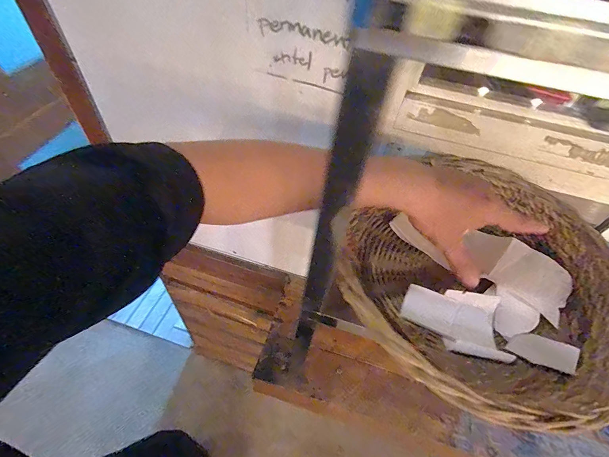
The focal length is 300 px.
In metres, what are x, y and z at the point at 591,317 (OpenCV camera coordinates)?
(0.314, 0.097, 0.333)

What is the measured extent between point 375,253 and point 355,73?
27.9 centimetres

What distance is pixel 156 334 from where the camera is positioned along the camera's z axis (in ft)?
5.15

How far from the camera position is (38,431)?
1.26 m

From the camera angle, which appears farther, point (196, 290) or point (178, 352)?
point (178, 352)

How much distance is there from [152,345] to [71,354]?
34.4 cm

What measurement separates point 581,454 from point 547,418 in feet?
1.71

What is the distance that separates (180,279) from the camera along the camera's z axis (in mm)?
873

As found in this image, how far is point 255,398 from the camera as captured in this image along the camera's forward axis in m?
1.36

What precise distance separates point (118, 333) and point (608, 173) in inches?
72.85

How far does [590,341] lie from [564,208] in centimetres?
17.4

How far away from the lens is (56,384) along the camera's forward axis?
136.7 cm

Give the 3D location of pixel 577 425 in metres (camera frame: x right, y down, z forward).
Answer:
(0.206, 0.149, 0.230)

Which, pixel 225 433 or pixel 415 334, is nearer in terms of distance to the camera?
pixel 415 334

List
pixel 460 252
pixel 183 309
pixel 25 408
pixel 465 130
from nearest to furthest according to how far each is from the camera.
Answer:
pixel 460 252
pixel 465 130
pixel 183 309
pixel 25 408

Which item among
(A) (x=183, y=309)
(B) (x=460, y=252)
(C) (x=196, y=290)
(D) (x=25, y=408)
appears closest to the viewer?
(B) (x=460, y=252)

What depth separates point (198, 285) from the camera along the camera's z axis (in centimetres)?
89.9

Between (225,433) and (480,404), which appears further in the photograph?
(225,433)

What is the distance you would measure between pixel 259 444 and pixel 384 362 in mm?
1001

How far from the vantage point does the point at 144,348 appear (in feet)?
5.05

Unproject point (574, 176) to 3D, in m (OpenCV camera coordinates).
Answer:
(0.361, -0.070, 0.406)

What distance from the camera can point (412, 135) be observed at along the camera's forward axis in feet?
1.41

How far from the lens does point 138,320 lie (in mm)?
1588
